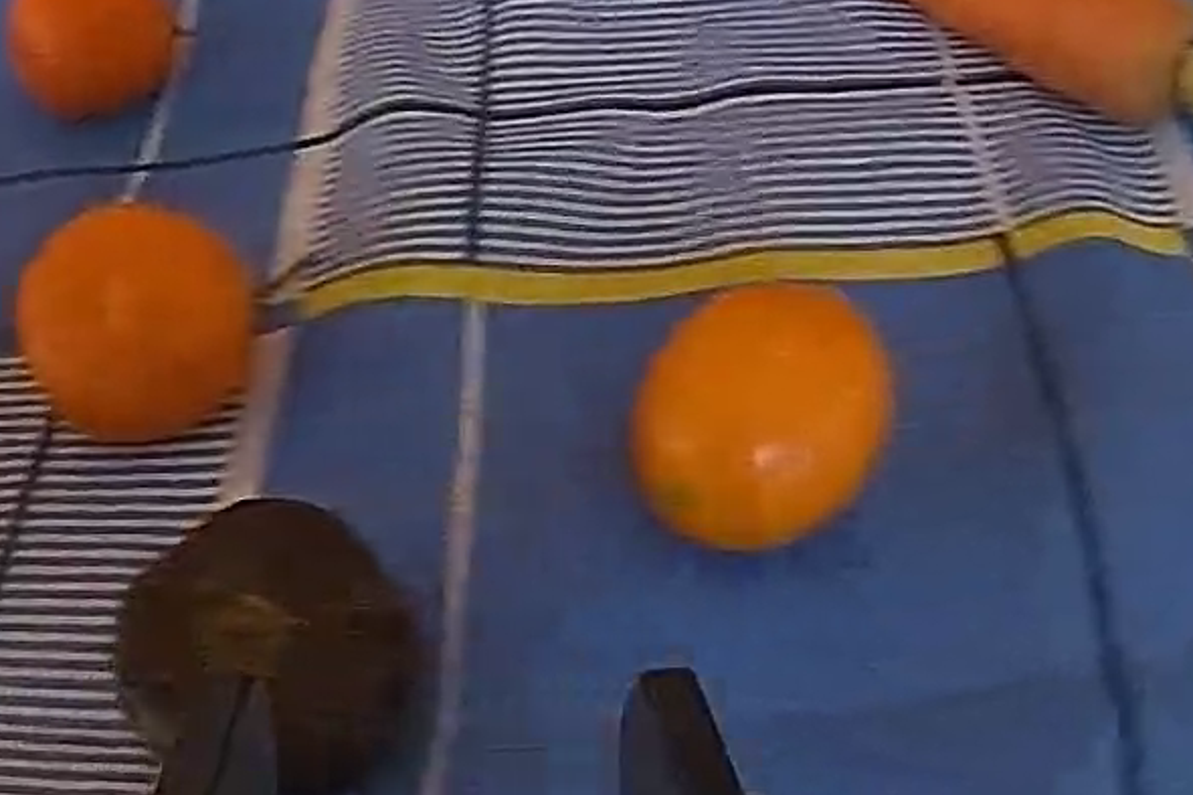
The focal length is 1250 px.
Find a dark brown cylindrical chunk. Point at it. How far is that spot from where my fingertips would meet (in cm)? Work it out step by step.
Where the fingertips would meet: at (453, 712), depth ≈ 12.9 cm
Dark brown cylindrical chunk: at (273, 587), depth ≈ 16.4 cm
Ahead = object depth - fingertip depth = 16.4 - 12.9 = 3.5 cm
Right of the fingertips ≈ -2.4 cm
Down from the fingertips ≈ -0.7 cm
Distance = sqrt(ahead^2 + right^2 + down^2) = sqrt(3.5^2 + (-2.4)^2 + (-0.7)^2) = 4.3 cm
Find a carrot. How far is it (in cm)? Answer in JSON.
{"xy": [1082, 21], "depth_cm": 20.1}
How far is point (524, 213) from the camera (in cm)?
22.6
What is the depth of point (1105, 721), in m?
0.142
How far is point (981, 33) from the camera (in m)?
0.223
